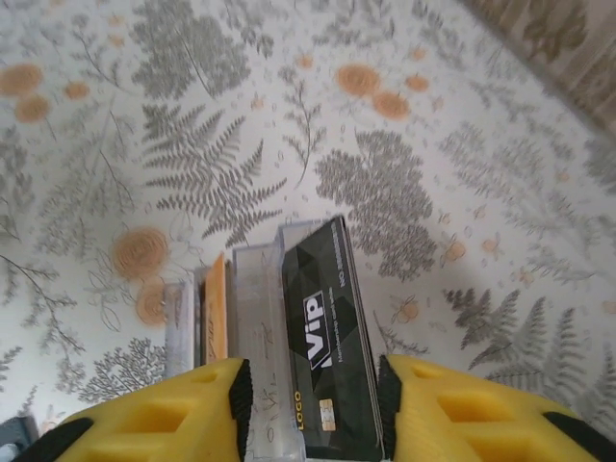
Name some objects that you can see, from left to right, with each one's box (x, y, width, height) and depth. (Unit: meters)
1. orange card: [205, 253, 23, 111], 0.185 m
2. black card: [282, 217, 101, 244], 0.145 m

